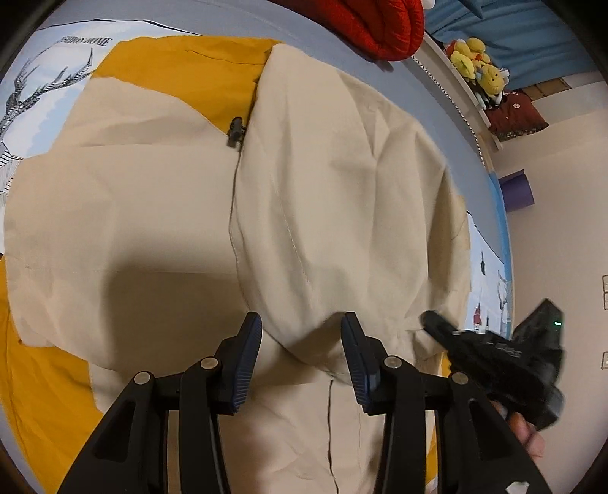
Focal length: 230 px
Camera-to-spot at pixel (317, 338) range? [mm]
160
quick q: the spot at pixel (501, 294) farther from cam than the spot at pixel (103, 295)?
yes
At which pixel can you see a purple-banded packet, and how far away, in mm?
not in frame
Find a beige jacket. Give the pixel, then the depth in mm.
(160, 213), 130 mm
